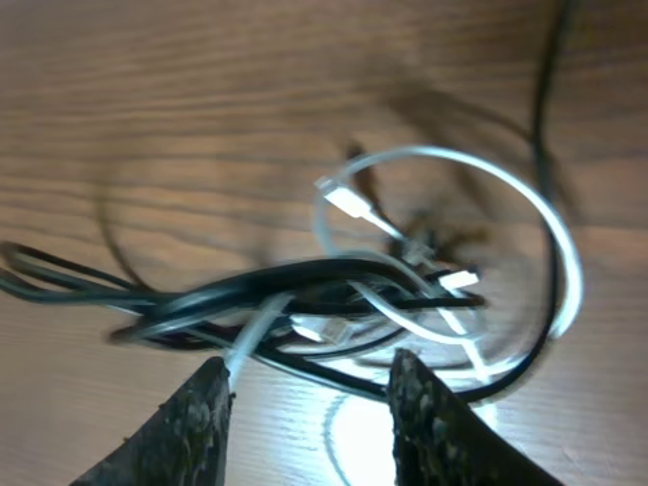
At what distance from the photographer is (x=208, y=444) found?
85mm

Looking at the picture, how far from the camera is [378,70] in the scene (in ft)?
0.646

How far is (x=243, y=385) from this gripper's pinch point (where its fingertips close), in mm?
159

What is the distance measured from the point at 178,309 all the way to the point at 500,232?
13.8 centimetres

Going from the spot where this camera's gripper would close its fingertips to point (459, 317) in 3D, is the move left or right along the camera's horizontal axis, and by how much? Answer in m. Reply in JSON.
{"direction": "right", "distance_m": 0.066}

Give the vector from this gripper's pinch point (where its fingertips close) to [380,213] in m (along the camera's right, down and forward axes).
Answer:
(0.032, -0.048, 0.112)

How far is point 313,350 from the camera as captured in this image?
0.689ft

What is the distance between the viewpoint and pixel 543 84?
0.590 ft

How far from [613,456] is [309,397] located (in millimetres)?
137

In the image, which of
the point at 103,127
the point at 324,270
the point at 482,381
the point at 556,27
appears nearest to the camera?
the point at 324,270

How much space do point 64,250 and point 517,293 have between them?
0.259 metres

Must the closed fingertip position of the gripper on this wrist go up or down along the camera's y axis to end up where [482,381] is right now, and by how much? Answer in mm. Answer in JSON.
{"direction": "down", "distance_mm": 29}

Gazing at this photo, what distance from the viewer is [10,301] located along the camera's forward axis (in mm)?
289

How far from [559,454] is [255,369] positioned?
14.9cm

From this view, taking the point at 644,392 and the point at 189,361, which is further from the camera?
the point at 189,361

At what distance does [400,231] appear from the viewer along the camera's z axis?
0.673 ft

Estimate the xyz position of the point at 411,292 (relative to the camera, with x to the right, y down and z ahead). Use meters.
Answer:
(0.030, 0.017, 0.153)

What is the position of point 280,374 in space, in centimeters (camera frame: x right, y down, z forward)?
(-2.4, 7.1, 23.5)

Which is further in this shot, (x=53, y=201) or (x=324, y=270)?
(x=53, y=201)

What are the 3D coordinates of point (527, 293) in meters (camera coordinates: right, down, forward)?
(0.087, 0.022, 0.193)

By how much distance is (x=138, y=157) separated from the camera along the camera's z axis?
24.0 cm

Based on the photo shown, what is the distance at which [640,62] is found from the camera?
170 millimetres

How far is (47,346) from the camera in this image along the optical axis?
28.4cm

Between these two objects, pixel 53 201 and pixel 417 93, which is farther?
pixel 53 201

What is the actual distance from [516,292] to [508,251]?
0.018m

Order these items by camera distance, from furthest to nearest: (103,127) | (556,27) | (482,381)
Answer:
(103,127) > (482,381) > (556,27)

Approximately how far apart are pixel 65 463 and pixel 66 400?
0.050m
